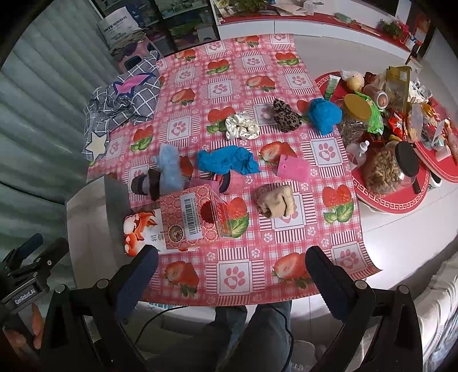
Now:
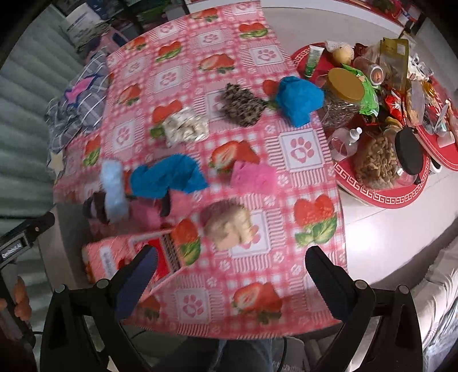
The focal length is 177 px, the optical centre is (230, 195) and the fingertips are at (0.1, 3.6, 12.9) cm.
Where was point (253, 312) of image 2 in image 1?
[292, 279]
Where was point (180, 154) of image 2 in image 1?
[237, 146]
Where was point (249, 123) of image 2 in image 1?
[292, 127]
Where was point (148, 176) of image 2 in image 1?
[213, 156]
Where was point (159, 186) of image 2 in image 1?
[223, 165]
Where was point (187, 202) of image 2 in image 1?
[241, 183]
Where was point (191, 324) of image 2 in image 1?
[232, 295]
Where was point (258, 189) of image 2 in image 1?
[297, 177]
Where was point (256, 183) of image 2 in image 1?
[296, 172]
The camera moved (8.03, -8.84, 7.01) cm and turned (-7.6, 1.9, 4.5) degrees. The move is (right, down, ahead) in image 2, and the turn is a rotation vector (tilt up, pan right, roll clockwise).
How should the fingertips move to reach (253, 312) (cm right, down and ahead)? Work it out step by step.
In image 1: (292, 279)
Lens distortion: too large to triangulate
Depth by eye ≈ 25.7 cm
Right of the camera ≈ 4.0 cm
Down from the camera ≈ 20.3 cm
From the fingertips = (right, down, depth) - fingertips = (4.0, 20.3, 25.7) - (0.1, 3.6, 12.9) = (3.9, 16.7, 12.8) cm
Between the fingers? no
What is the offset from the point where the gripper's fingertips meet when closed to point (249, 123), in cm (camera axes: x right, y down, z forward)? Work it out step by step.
In image 1: (292, 127)
Lens distortion: too large to triangulate
Depth by eye ≈ 25.4 cm
Right of the camera ≈ 2.8 cm
Down from the camera ≈ -11.1 cm
From the fingertips = (right, down, depth) - fingertips = (2.8, -11.1, 25.4) - (0.1, 3.6, 12.9) = (2.7, -14.7, 12.5) cm
Between the fingers? no
